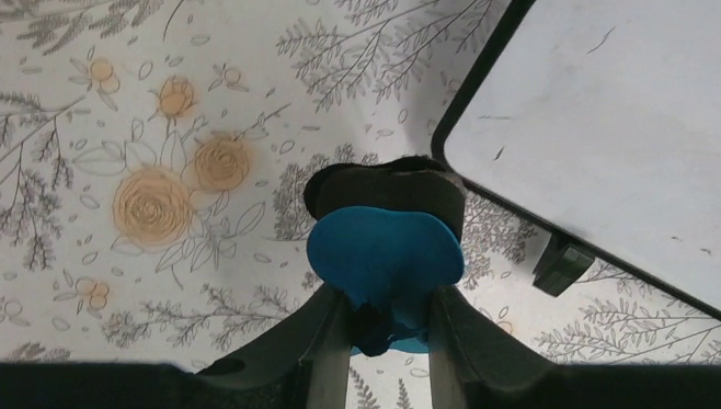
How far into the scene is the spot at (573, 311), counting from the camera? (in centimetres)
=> roughly 23.2 centimetres
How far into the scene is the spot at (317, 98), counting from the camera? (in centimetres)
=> roughly 23.6 centimetres
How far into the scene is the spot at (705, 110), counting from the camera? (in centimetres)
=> roughly 12.7 centimetres
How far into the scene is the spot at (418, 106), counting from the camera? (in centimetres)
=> roughly 23.4 centimetres
